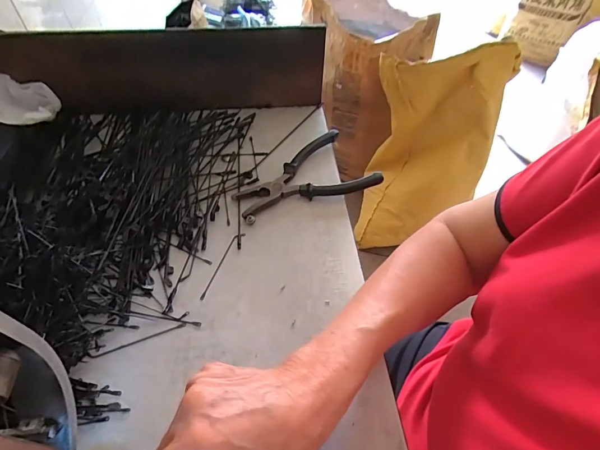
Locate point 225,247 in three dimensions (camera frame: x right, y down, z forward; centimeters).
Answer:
(-8.0, 2.4, 38.8)

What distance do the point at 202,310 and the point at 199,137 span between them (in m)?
0.240

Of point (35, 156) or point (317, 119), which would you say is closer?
point (35, 156)

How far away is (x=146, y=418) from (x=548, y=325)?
293 millimetres

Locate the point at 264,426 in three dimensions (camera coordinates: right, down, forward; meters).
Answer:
(-0.019, 0.108, 0.194)

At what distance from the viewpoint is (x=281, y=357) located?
32.0 cm

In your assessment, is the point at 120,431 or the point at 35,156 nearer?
the point at 120,431

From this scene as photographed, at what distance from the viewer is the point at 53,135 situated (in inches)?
18.43

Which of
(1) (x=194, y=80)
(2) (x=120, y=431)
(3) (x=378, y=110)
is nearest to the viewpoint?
(2) (x=120, y=431)

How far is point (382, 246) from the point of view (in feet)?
4.109

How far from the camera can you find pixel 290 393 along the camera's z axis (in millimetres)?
214

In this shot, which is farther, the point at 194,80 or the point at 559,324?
the point at 194,80

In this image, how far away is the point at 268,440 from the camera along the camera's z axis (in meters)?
0.192

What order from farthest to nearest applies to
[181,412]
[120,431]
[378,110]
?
[378,110] → [120,431] → [181,412]

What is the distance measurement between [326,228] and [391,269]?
0.119 metres

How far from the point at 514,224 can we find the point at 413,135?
84.5 cm

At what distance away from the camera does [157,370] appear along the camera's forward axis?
0.309 meters

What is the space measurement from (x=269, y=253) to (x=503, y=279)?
22.1 cm

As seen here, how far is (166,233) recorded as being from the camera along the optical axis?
39.2 cm

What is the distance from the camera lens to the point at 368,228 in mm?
1231

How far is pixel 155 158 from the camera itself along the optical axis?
42.6 cm

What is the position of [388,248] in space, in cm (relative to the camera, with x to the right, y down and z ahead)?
(30.9, 8.4, 126.5)

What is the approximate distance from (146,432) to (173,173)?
10.74 inches
